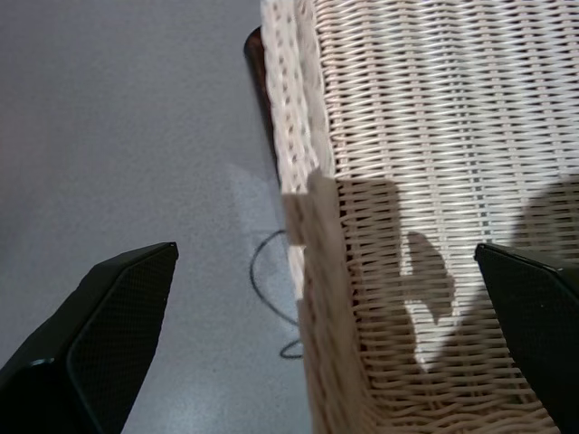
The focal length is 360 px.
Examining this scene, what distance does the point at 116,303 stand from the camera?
76 mm

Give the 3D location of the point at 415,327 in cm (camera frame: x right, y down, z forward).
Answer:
(7.0, 5.8, 19.3)

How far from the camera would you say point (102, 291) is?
0.075 m

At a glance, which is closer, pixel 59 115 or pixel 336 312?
pixel 336 312

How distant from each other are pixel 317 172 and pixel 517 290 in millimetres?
86

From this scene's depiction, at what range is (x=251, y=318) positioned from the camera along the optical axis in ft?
1.765

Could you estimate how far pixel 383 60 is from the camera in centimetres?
21.1

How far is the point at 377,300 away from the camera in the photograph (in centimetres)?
19.6

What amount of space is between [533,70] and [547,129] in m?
0.036

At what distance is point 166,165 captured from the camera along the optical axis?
591 mm

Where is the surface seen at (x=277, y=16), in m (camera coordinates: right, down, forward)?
(-0.005, -0.094, 0.162)

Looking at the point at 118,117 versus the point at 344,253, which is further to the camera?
the point at 118,117

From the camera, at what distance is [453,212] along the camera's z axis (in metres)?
0.200

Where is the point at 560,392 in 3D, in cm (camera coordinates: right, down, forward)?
(6.0, 3.8, 7.7)

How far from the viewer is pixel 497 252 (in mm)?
100

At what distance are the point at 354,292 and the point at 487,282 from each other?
0.098 m

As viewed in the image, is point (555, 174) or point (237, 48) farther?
point (237, 48)

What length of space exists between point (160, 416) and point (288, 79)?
0.565 m

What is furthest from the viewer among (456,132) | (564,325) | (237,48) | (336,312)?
(237,48)

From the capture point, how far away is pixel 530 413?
0.179 metres

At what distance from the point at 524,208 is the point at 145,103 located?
59.6cm

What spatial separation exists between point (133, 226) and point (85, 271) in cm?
11.5

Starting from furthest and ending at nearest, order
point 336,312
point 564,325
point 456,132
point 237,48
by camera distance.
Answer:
point 237,48 → point 456,132 → point 336,312 → point 564,325
